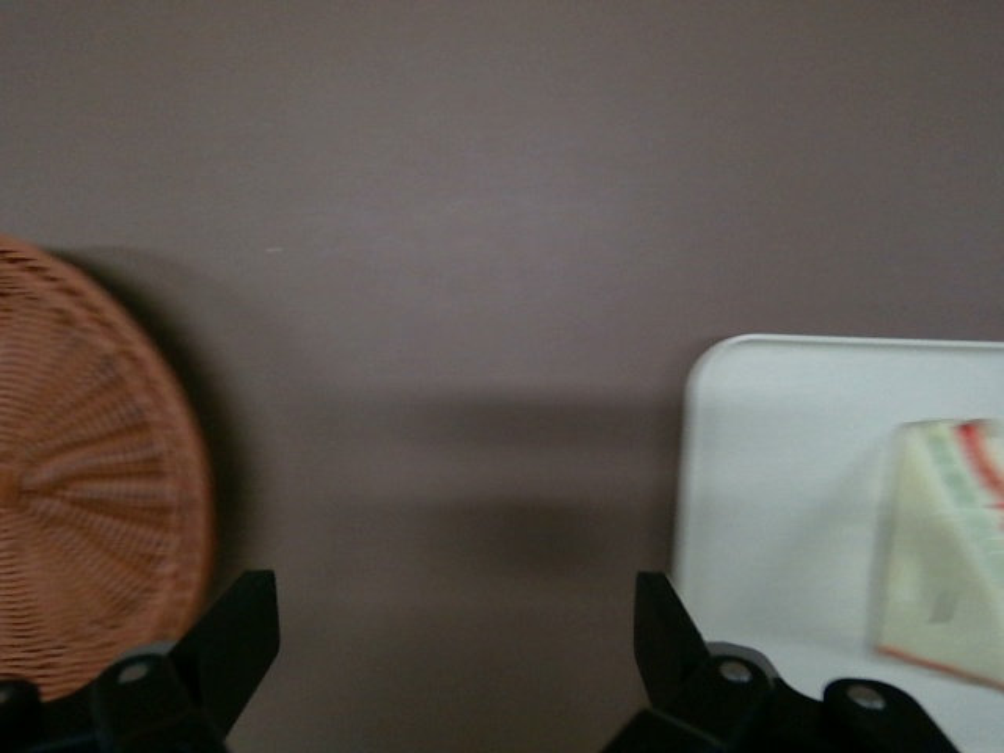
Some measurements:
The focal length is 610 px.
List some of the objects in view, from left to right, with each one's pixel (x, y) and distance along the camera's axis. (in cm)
- brown wicker basket: [105, 502]; 35.7 cm
- white plastic tray: [786, 438]; 35.7 cm

